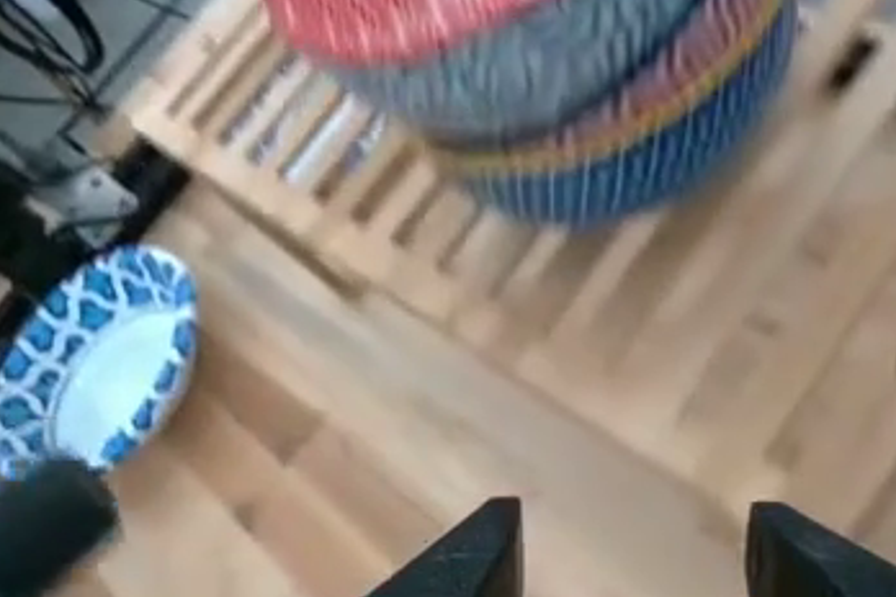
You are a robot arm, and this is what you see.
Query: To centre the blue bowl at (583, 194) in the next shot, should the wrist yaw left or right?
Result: Right.
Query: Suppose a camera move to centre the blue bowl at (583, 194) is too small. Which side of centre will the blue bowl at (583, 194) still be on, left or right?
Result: Right.
